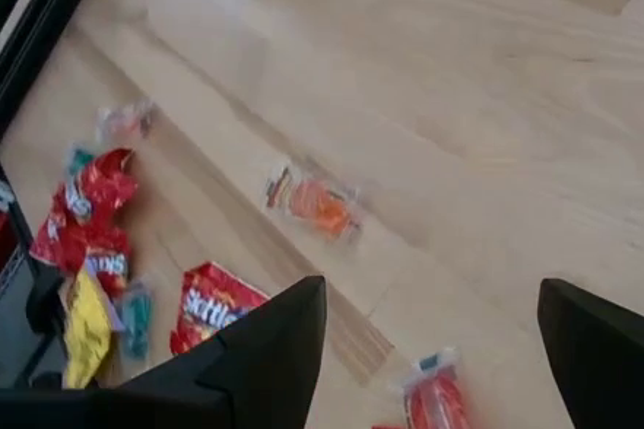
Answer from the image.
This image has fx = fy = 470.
**To measure how far the red candy packet at (x=218, y=299) is from the gripper, holding the tape's zero end at the red candy packet at (x=218, y=299), which way would the tape run as seen from the camera, left or right? Answer in JSON.**
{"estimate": "right"}

**Facing the lens head-on, would the red candy packet at (x=218, y=299) be off to your left or right? Answer in JSON.**
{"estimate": "right"}

**Hit the yellow packet at (x=91, y=329) sideways toward the nearest side edge of the frame. Which way is that, left or right? Answer in JSON.**
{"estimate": "left"}

**Suppose the photo fades out column by column, beginning on the right. Is the yellow packet at (x=91, y=329) gone before the middle of the picture? Answer in JSON.**
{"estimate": "no"}

